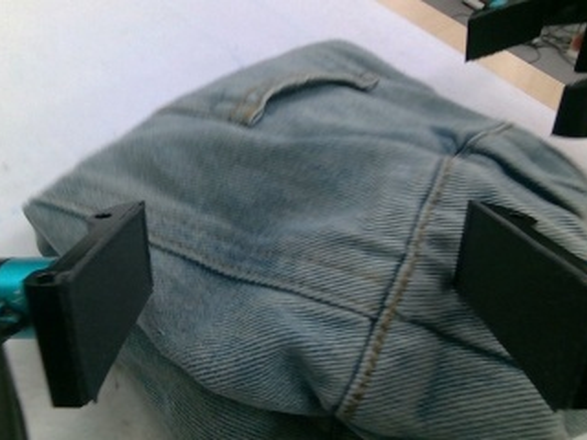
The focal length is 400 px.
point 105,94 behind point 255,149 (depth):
8.4 cm
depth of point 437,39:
36.6 cm
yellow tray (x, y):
can't see any yellow tray
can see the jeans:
Y
